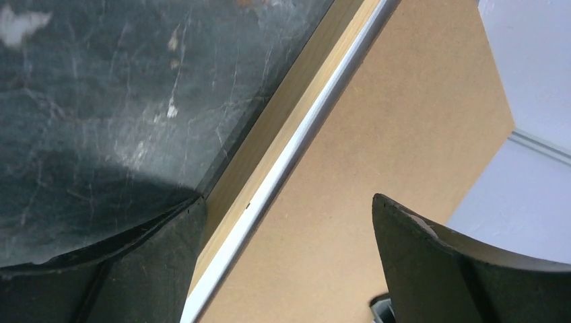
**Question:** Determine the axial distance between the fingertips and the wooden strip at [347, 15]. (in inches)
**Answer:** 2.8 inches

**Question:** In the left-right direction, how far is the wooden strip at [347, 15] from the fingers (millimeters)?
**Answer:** right 32 millimeters

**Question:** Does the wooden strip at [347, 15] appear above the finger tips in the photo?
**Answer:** yes

